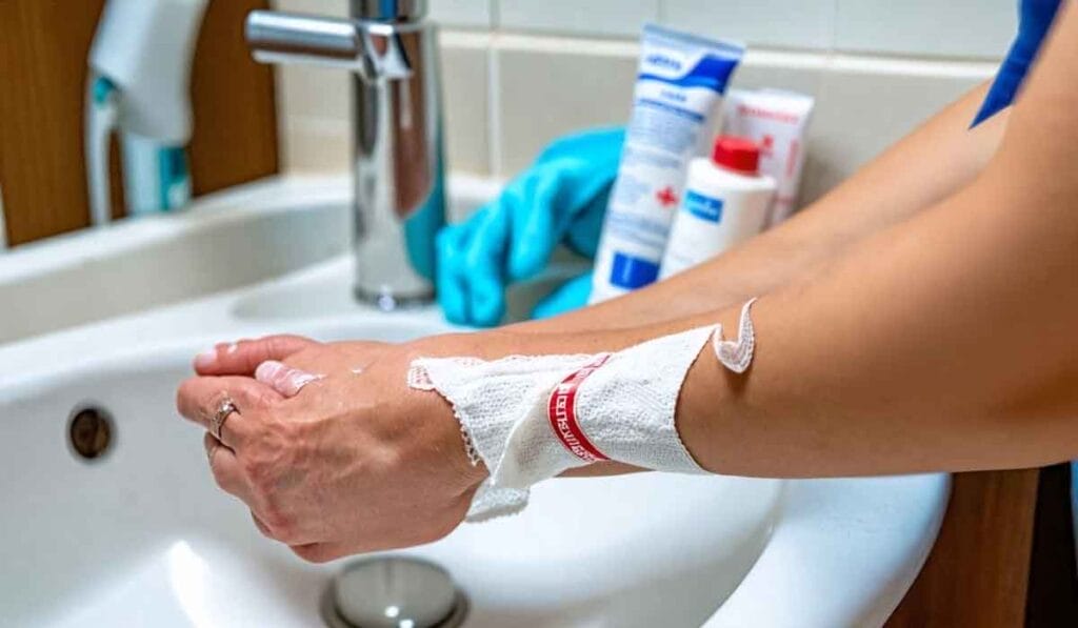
Input: Teleop here, how wide is the white bottle with red cap so I can set the jaws? Answer in a sentence.
Output: A grasp on the white bottle with red cap requires a jaw opening of about 4.6 cm.
Input: Find the distance between the blue and white cream tube and the camera. Answer in a sentence.
Output: The camera's distance to the blue and white cream tube comes out to 99.1 cm.
Input: Report the longest visible dimension of the blue and white cream tube. Answer in a sentence.
Output: Lengthwise, the blue and white cream tube comes in at around 14.6 cm.
Input: Let me know the depth of the white bottle with red cap. Answer in a sentence.
Output: The camera's distance to the white bottle with red cap comes out to 96.0 cm.
Input: So how long's the white bottle with red cap? Answer in a sentence.
Output: The maximum extent of the white bottle with red cap is roughly 8.5 cm.
